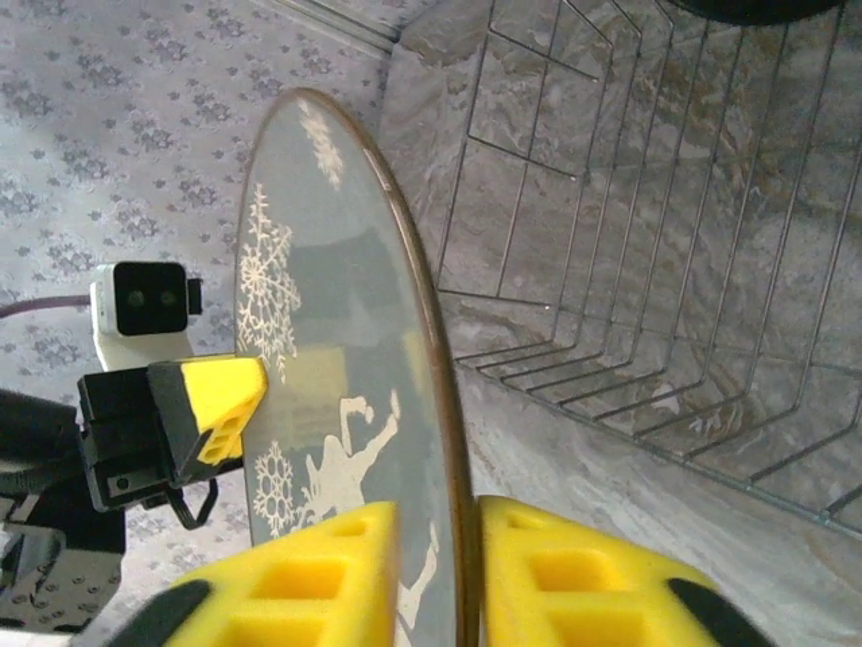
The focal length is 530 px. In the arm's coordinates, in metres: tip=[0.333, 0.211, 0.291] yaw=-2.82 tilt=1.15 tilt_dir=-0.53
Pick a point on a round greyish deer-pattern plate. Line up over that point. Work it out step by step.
Round greyish deer-pattern plate: at (354, 425)
Where the gripper would land: right of the picture
Offset right in the picture ≈ -0.068 m
Offset up in the picture ≈ 0.027 m
Picture right, in the arm's axes = (cos(yaw), sin(yaw)) = (cos(-2.82), sin(-2.82)) = (-0.949, -0.316)
Picture up, in the arm's axes = (-sin(yaw), cos(yaw)) = (0.316, -0.949)
Move = offset right * picture right + offset up * picture up = -0.068 * (-0.949, -0.316) + 0.027 * (0.316, -0.949) = (0.073, -0.004) m
New position = tip + move = (0.333, 0.211) + (0.073, -0.004) = (0.406, 0.207) m
Distance to move = sqrt(0.073^2 + (-0.004)^2) = 0.073 m
Lined up to begin with (within 0.02 m)? 0.073 >= 0.02, so no
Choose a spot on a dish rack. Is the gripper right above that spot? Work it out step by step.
Dish rack: at (666, 155)
Where the gripper would land: right of the picture
Offset right in the picture ≈ -0.086 m
Offset up in the picture ≈ 0.234 m
Picture right, in the arm's axes = (cos(yaw), sin(yaw)) = (cos(-2.82), sin(-2.82)) = (-0.949, -0.316)
Picture up, in the arm's axes = (-sin(yaw), cos(yaw)) = (0.316, -0.949)
Move = offset right * picture right + offset up * picture up = -0.086 * (-0.949, -0.316) + 0.234 * (0.316, -0.949) = (0.156, -0.195) m
New position = tip + move = (0.333, 0.211) + (0.156, -0.195) = (0.489, 0.016) m
Distance to move = sqrt(0.156^2 + (-0.195)^2) = 0.250 m
Lined up (within 0.02 m)? 0.250 >= 0.02, so no
